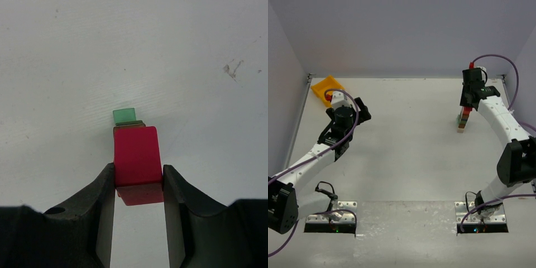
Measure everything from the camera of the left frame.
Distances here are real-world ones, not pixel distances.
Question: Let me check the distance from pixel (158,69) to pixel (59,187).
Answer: My estimate is 22.7 cm.

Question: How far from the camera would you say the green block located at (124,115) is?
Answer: I'd estimate 30.1 cm.

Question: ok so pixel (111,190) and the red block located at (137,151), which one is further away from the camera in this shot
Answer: The farther one is the red block located at (137,151).

